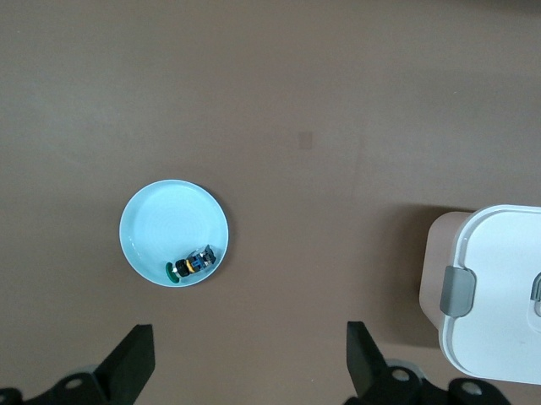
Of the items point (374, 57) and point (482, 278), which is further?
point (374, 57)

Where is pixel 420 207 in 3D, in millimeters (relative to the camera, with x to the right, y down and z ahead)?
(255, 3, 565)

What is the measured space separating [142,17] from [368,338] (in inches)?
23.72

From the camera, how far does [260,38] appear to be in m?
0.539

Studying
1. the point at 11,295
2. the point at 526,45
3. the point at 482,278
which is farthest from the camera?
the point at 11,295

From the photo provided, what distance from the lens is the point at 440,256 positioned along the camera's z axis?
0.475 m

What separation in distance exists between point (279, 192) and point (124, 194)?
268 mm

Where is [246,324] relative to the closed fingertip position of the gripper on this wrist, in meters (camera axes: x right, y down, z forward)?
(-0.038, 0.150, 0.422)

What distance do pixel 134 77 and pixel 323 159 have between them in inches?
13.61

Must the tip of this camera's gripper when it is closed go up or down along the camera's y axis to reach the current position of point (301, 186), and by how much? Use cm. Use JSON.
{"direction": "up", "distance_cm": 9.7}

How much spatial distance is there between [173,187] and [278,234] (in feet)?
0.648

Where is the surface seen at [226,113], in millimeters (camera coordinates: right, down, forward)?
(-78, -156, 551)

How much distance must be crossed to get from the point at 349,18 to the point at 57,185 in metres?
0.570

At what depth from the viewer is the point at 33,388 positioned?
0.599m

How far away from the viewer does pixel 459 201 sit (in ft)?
1.847

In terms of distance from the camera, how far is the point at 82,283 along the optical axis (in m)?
0.580

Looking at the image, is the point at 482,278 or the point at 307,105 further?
the point at 307,105

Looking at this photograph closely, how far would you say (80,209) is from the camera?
1.863ft

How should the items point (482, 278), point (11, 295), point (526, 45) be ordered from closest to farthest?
point (482, 278), point (526, 45), point (11, 295)

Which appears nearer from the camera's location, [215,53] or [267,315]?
[215,53]

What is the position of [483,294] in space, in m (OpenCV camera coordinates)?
(0.274, 0.114, 0.422)

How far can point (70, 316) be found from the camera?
586 millimetres

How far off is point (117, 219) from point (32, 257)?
17.1 cm

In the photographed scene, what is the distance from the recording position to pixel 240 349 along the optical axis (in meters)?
0.591

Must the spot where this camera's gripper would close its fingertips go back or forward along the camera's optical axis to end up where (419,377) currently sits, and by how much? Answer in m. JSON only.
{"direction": "back", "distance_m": 0.060}

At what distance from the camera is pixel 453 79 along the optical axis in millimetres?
544

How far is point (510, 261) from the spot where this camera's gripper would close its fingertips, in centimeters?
40.6
